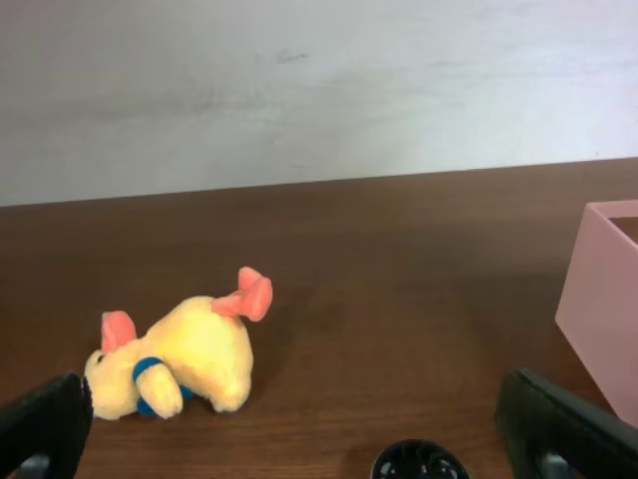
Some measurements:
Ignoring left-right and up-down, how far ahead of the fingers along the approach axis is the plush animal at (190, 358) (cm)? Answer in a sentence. The forward distance from the fingertips along the approach axis to the plush animal at (190, 358) is 14.9 centimetres.
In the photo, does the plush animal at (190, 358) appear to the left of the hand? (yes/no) Yes
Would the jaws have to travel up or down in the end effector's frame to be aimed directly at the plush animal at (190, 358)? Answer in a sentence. For pointing at the plush animal at (190, 358), the required vertical shift in the gripper's own frame is down.
